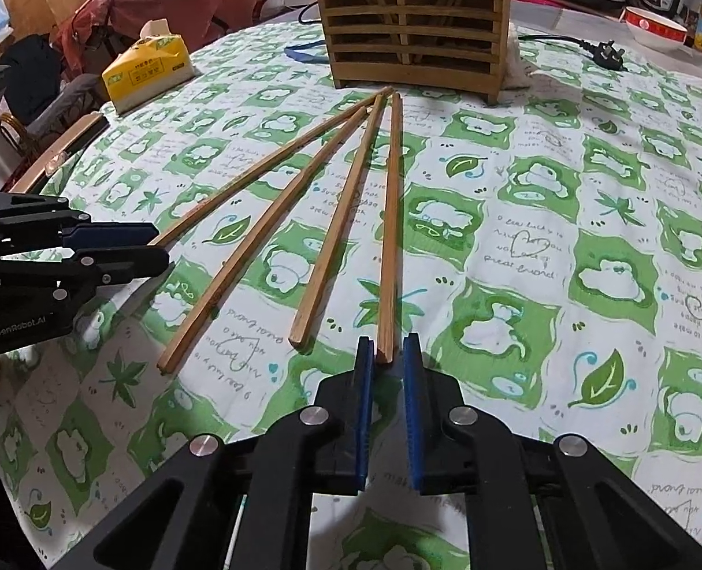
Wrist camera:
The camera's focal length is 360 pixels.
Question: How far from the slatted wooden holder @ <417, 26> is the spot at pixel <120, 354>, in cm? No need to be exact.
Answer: 28 centimetres.

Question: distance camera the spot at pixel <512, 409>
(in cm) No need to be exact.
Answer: 11 centimetres.

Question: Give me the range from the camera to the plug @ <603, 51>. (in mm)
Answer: 248 millimetres.

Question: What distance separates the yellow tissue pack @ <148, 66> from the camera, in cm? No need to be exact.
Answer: 33 centimetres.

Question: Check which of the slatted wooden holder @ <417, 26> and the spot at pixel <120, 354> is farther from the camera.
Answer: The slatted wooden holder @ <417, 26>.

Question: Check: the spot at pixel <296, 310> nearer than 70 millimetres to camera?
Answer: Nope.

